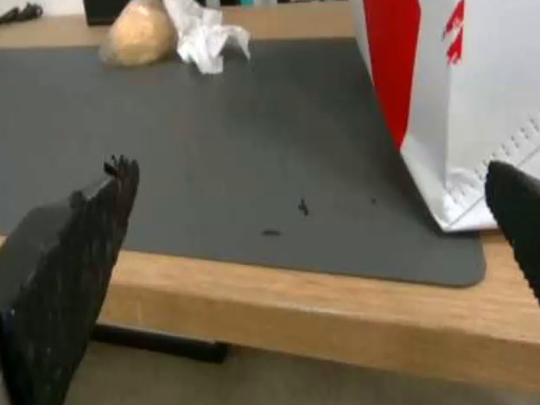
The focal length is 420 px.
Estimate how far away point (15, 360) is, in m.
0.073
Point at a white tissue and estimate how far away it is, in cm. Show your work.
Position in the image: (204, 35)
Opposite edges: (180, 55), (210, 9)
Apparent size = √((210 - 180)² + (55 - 9)²) = 55 px
Real size ≈ 6.8 cm
Distance from the camera = focal length × real size / apparent size = 420 × 6.8 / 55 = 51.9 cm
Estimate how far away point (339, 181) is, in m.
0.300
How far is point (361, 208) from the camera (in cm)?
26.9
